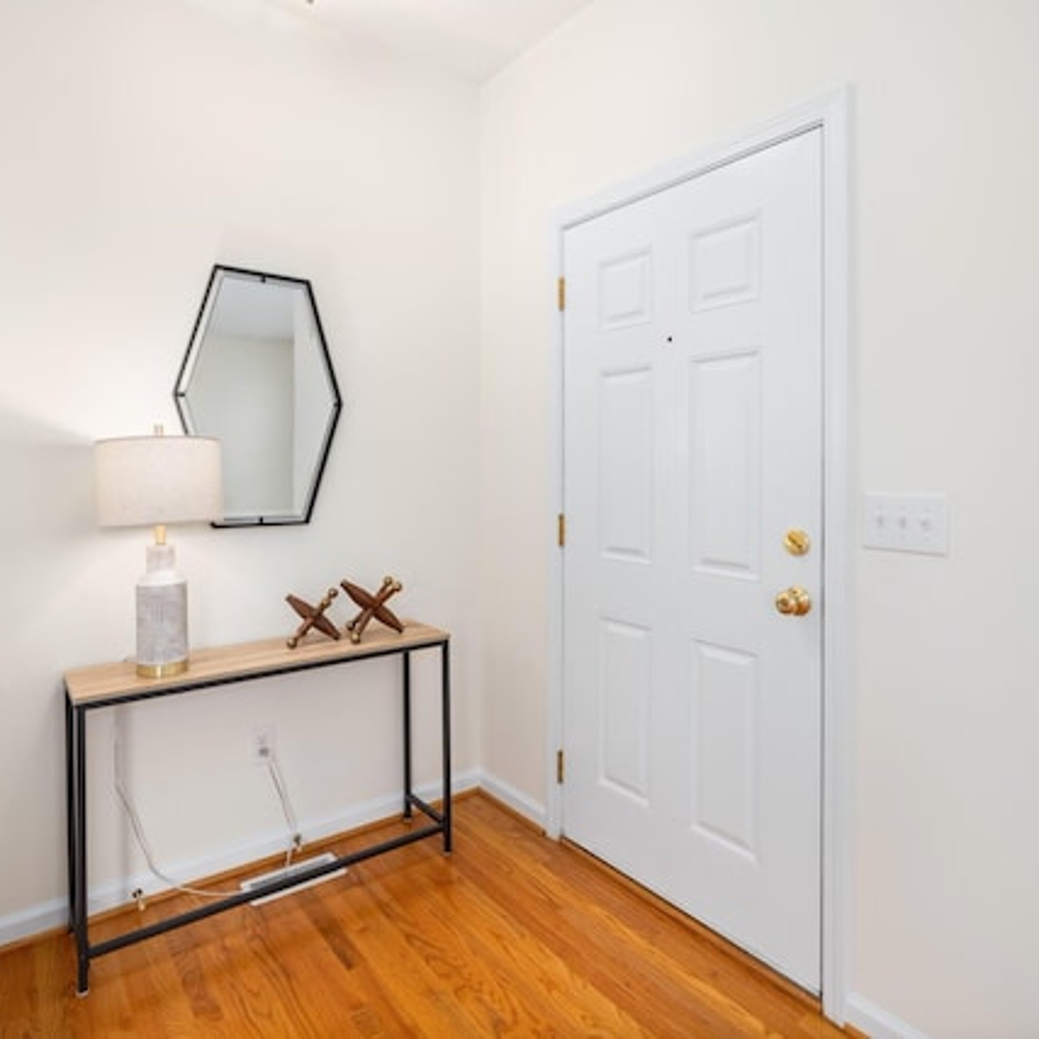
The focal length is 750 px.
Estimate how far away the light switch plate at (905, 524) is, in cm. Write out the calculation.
Edges: (861, 527), (949, 527)
True size ≈ 18.5 cm
Size in pixels = 949 - 861 = 88 px
Depth = focal length * true size / size in pixels = 750 * 18.5 / 88 = 157.7 cm
